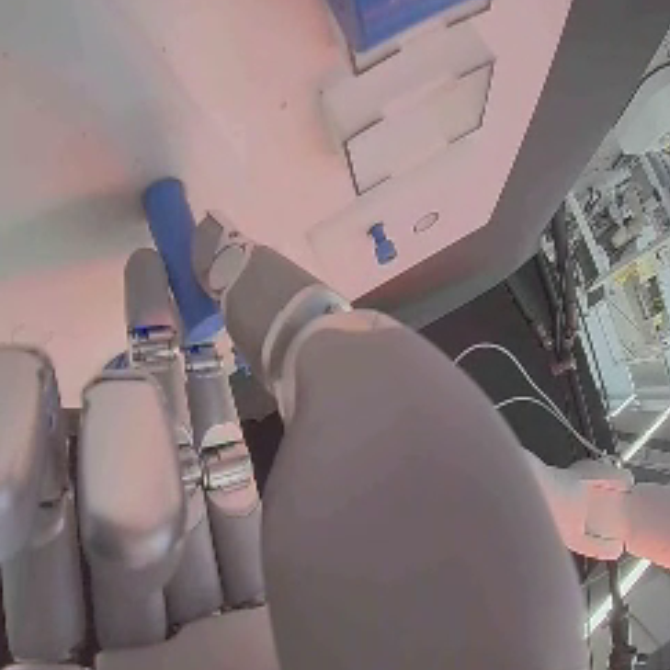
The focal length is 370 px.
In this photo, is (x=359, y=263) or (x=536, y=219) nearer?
(x=359, y=263)

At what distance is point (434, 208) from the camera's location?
270mm

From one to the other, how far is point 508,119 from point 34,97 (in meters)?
0.24

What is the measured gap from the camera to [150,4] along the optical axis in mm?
78

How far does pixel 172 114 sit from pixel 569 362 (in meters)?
0.84

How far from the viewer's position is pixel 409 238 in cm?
29.8

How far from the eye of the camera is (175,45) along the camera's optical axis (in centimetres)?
9.3

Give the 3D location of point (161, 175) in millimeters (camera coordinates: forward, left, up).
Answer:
(132, 67, 52)

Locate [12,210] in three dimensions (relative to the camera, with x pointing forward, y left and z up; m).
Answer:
(0.101, 0.115, 0.040)

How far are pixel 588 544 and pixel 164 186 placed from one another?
0.57 metres

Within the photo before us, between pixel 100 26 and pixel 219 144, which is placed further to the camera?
pixel 219 144

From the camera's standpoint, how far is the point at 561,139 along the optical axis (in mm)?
275

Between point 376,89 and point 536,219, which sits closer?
point 376,89

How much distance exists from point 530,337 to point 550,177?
0.48 metres

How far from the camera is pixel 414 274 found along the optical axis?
0.41 m

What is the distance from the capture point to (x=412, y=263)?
0.36 meters

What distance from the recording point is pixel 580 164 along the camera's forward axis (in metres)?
0.35
